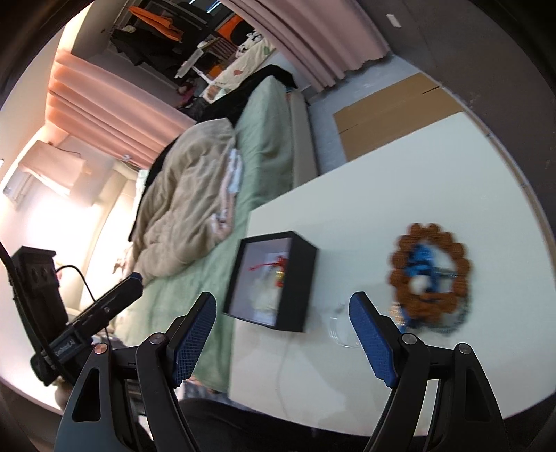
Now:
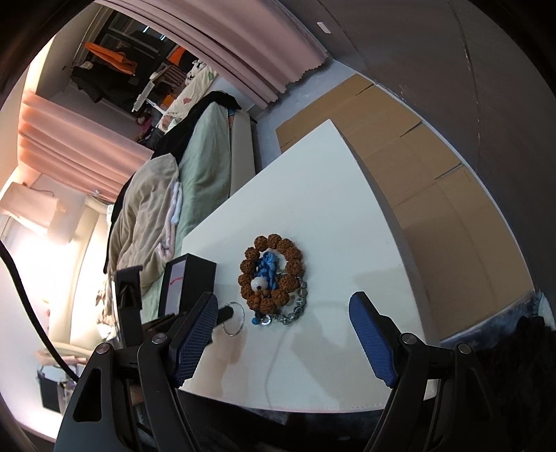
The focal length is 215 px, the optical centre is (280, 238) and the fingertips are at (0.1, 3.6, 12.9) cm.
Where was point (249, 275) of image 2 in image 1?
[402, 271]
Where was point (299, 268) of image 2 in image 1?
[466, 270]
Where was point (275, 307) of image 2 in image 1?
[437, 314]
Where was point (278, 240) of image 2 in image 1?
[439, 232]
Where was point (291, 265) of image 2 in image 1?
[460, 265]
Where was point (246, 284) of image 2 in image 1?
[400, 283]
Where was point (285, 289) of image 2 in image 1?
[455, 293]
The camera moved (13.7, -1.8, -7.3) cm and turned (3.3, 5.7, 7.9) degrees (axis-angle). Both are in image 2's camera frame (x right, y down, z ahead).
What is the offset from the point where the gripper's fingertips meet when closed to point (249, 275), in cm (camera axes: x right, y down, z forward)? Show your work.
Same point in image 1: (402, 271)
Lens distortion: too large to triangulate
Depth by eye ≈ 25.7 cm
Right of the camera ≈ -3.9 cm
Down from the camera ≈ 4.5 cm
Offset = (right, down, depth) - fingertips = (-3.9, 4.5, 25.7) - (0.1, 3.6, 12.9) = (-4.0, 0.9, 12.8) cm
Between the fingers? no
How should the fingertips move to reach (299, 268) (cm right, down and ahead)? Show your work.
Same point in image 1: (466, 270)
Lens distortion: too large to triangulate
Depth by eye ≈ 22.2 cm
Right of the camera = (x - centre x) × depth / focal length = (299 - 280) × 22.2 / 215 = 2.0 cm
Down from the camera = (y - centre y) × depth / focal length = (268 - 238) × 22.2 / 215 = 3.1 cm
Offset = (right, down, depth) - fingertips = (2.0, 3.1, 22.2) - (0.1, 3.6, 12.9) = (1.9, -0.5, 9.3) cm
Between the fingers? no
